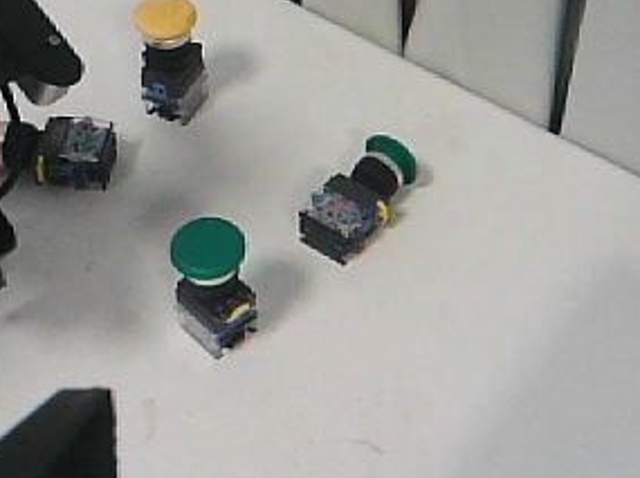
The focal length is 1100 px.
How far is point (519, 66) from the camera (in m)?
0.703
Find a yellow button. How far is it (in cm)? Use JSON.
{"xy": [167, 28], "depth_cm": 66.1}
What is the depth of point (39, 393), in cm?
58.4
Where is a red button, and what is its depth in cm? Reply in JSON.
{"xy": [19, 151], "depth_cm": 65.8}
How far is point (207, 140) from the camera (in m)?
0.708
